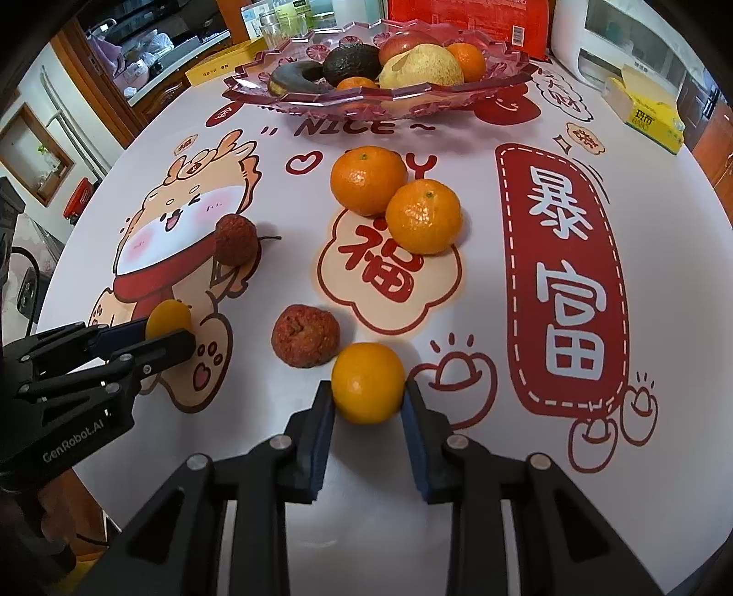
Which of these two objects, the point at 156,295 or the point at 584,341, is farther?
the point at 156,295

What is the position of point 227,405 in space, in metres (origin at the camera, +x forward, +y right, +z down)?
(0.136, -0.078, 0.050)

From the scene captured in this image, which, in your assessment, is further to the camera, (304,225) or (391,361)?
(304,225)

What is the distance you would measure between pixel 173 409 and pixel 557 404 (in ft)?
0.729

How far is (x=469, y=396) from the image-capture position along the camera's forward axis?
124mm

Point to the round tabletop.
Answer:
(664, 284)

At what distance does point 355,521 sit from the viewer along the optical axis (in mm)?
110

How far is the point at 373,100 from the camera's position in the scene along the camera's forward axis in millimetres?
118

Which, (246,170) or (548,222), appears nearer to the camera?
(548,222)

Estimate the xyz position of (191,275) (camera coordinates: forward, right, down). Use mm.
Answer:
(170, -126, -29)

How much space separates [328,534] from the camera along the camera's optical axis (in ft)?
0.354

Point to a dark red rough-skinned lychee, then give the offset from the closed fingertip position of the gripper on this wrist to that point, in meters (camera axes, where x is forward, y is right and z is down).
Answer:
(236,240), offset (0.018, -0.078, -0.081)

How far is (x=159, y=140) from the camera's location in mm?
287

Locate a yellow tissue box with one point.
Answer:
[651,119]

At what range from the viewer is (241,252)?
0.503 ft

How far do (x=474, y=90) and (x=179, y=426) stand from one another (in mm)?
264

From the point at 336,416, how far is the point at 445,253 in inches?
4.12

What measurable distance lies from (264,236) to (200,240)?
0.060 meters

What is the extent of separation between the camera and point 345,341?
5.56 inches

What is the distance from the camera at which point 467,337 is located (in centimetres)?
13.4
